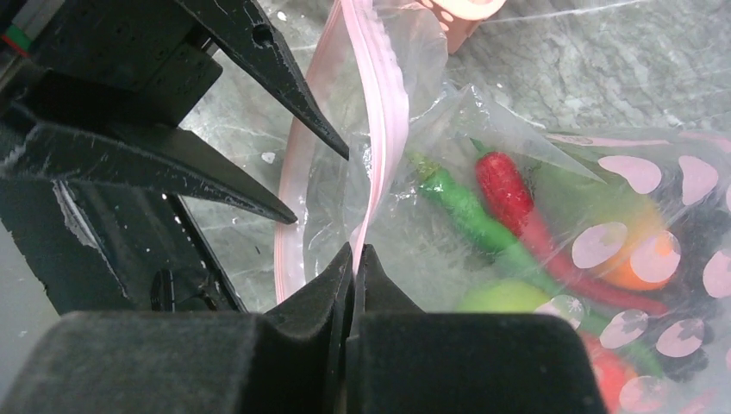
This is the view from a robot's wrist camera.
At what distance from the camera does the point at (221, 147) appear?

28.1 centimeters.

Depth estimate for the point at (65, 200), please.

27.8 centimeters.

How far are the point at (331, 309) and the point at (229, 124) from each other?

23.8 centimeters.

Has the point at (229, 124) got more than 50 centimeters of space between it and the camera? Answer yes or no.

No.

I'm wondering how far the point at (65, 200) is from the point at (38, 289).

7.0 centimeters.

